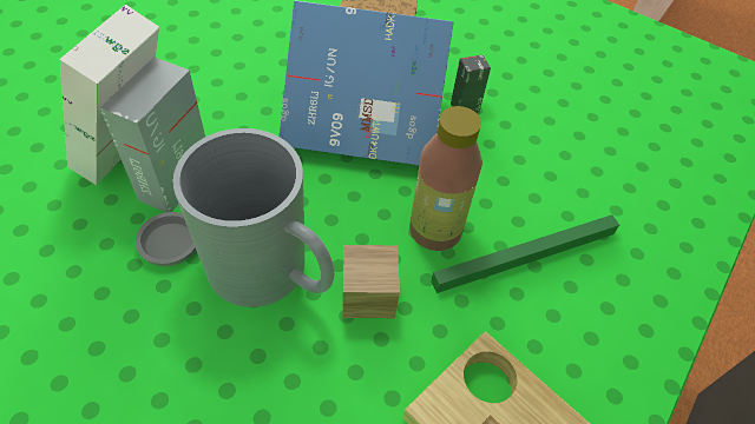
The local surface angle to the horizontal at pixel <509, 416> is 0 degrees.
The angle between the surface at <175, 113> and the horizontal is 90 degrees.
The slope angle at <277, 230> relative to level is 89 degrees.
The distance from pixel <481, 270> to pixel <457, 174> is 95 mm.
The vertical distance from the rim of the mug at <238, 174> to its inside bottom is 113 mm.
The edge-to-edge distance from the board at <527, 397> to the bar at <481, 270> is 51 mm.
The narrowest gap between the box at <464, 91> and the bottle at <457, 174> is 119 mm.
